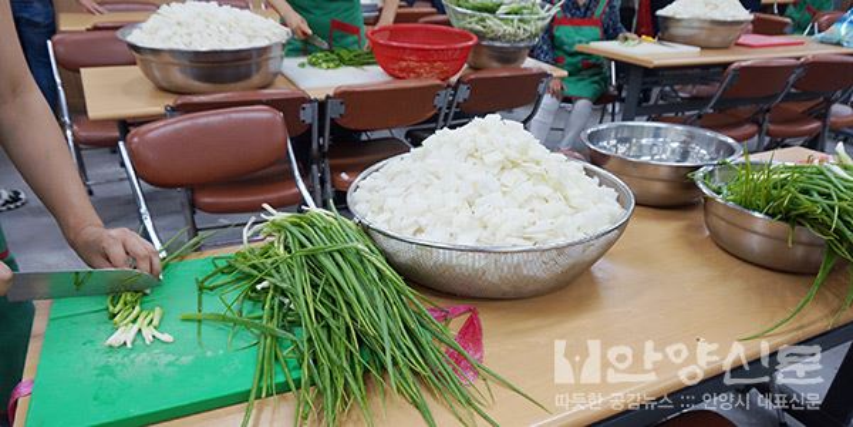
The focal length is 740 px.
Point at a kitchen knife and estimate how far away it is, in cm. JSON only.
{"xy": [77, 283], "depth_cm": 106.6}
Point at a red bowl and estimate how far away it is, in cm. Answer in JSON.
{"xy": [421, 50], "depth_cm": 214.6}
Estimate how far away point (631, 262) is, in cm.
126.7
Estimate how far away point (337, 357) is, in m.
0.97
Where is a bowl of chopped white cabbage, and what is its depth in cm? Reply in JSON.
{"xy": [489, 212], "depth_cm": 110.2}
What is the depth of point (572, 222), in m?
1.11
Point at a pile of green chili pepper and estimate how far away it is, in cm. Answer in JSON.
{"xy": [340, 59], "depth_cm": 245.3}
